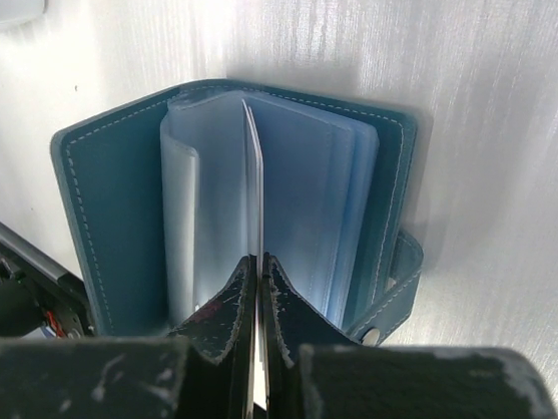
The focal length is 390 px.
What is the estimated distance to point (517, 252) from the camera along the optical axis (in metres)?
0.12

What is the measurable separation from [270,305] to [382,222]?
53 mm

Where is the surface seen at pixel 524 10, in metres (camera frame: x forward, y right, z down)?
(0.093, 0.058, -0.047)

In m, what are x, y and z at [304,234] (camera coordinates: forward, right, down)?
(0.138, 0.009, 0.009)

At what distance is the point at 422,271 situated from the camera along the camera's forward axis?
0.454 feet

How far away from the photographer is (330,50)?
126 mm

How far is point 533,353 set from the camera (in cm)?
12.6

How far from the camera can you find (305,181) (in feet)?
0.43

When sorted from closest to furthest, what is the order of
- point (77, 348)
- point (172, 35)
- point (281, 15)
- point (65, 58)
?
point (77, 348) → point (281, 15) → point (172, 35) → point (65, 58)

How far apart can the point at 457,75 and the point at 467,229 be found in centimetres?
4.6

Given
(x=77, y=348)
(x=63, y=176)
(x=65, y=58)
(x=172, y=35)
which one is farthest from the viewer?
(x=65, y=58)

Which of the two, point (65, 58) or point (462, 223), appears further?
point (65, 58)

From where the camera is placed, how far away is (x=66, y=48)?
0.21 meters

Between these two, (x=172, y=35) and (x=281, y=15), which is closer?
(x=281, y=15)

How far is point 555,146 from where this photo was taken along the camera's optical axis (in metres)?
0.10

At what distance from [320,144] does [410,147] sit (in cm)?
2.8

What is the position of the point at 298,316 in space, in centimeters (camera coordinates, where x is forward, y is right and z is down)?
(8.9, 0.4, 2.4)

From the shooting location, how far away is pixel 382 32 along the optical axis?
11.4 centimetres

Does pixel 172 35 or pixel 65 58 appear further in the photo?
pixel 65 58

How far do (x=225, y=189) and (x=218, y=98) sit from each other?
0.03m

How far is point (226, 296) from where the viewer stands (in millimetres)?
101

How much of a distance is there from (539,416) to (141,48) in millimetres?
192

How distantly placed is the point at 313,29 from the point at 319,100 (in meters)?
0.02
